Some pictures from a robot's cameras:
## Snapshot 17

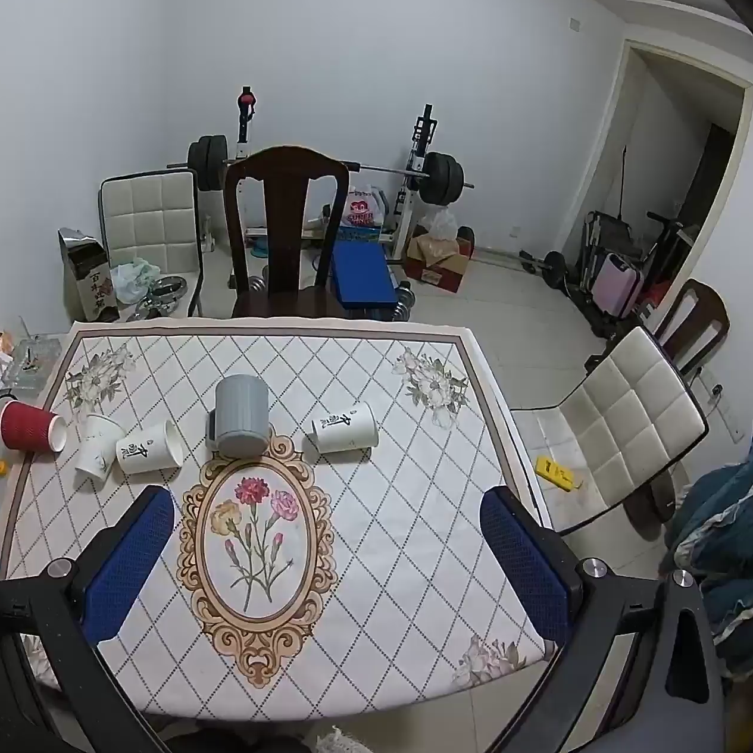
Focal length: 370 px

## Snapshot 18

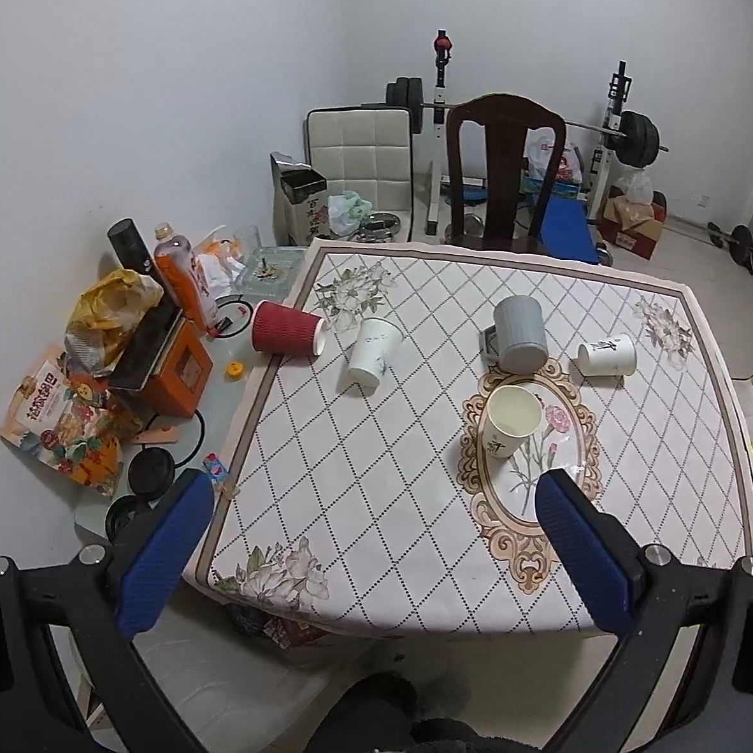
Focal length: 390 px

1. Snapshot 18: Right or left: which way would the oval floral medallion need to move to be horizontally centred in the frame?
left
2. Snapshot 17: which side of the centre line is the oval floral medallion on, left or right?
left
